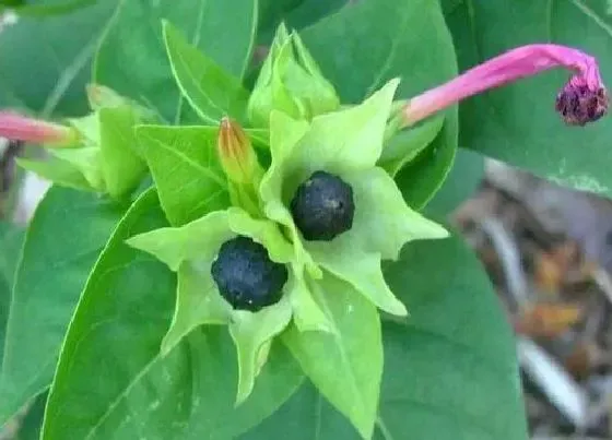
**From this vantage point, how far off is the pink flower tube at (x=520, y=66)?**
17.5 centimeters

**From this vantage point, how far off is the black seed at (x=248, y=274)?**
17.7 centimeters

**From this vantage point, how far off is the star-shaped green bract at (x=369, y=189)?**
17.7 centimeters

